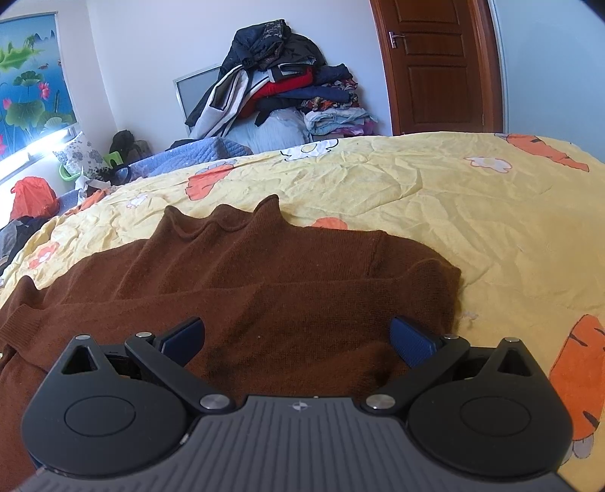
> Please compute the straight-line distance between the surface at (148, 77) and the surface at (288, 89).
140 centimeters.
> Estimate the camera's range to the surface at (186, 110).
202 centimeters.
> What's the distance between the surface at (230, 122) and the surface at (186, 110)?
79 centimeters.
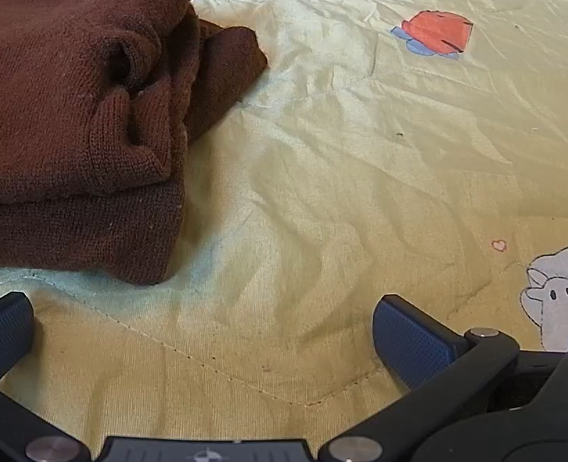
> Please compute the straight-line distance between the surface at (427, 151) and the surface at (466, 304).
9 centimeters.
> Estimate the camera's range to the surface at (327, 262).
18 centimeters.
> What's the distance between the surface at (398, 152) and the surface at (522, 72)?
16 centimeters.
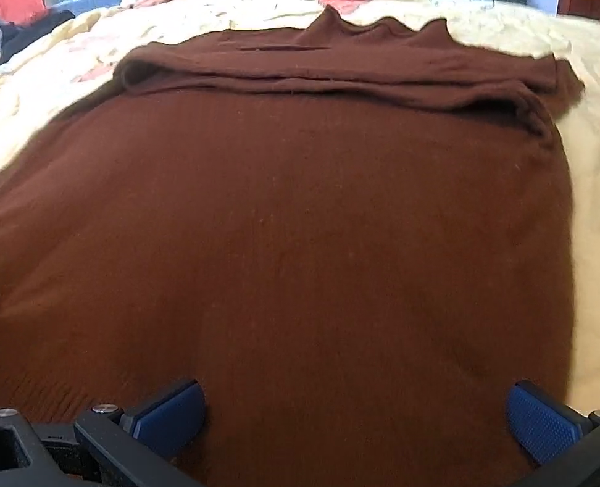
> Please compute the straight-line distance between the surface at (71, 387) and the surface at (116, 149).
18 centimeters.
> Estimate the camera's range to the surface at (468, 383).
13 centimeters.
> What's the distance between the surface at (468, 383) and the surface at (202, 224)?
13 centimeters.
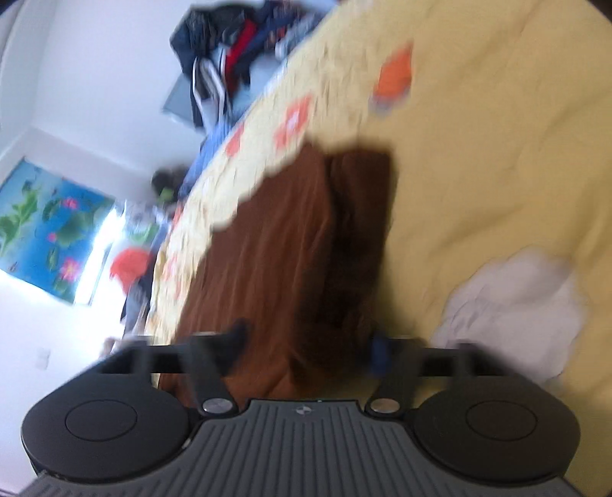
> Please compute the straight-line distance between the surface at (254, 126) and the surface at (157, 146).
250 centimeters.
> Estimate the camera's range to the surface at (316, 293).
16 centimeters.
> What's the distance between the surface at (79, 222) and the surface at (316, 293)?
287 centimeters.
